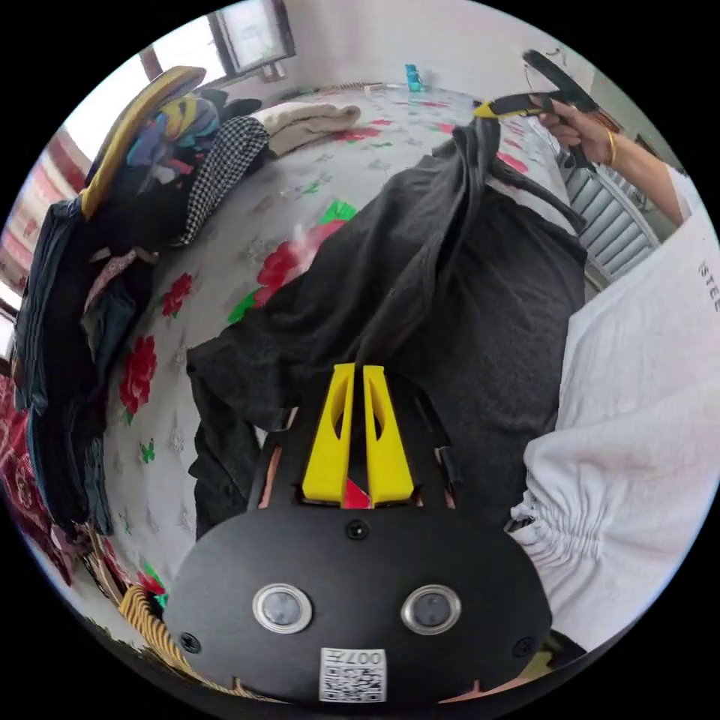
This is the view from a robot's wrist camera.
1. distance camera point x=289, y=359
0.234 meters
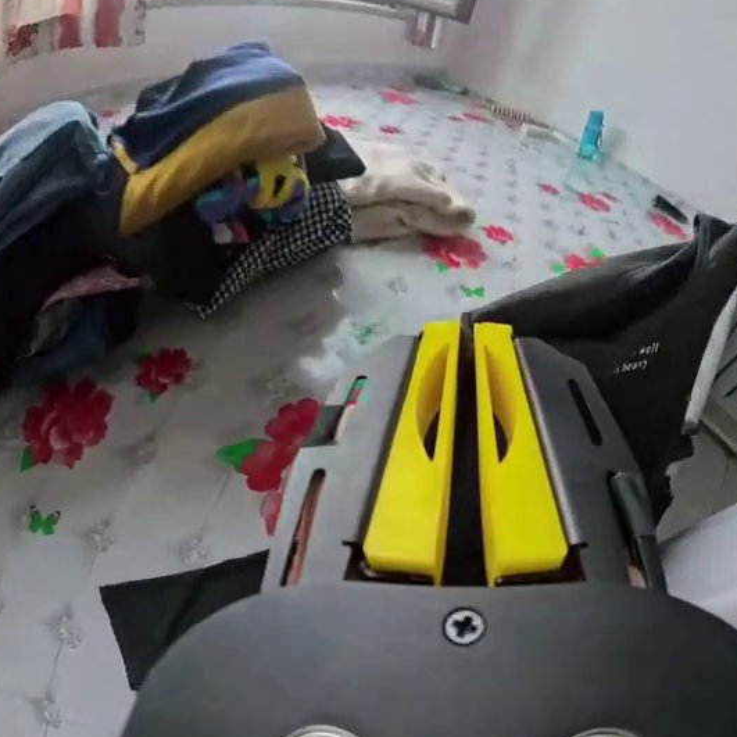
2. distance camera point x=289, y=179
0.491 meters
